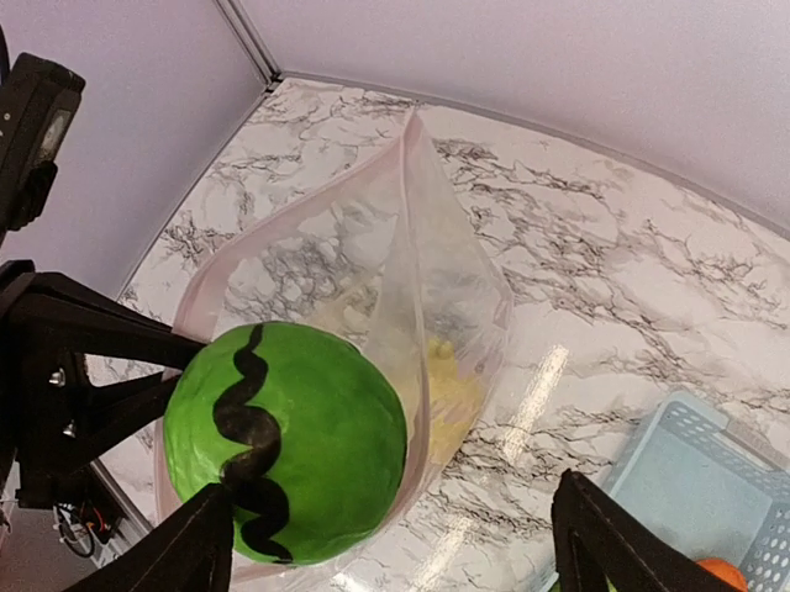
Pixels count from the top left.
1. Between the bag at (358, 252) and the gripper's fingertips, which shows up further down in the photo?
The gripper's fingertips are further down in the photo.
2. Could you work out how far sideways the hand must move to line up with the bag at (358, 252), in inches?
Looks like 1.2 in left.
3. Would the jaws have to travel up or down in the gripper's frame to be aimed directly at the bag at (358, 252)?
Go down.
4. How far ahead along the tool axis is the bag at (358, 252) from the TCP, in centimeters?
41.9 cm.
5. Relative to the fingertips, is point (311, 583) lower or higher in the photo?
In the photo, point (311, 583) appears lower than the fingertips.
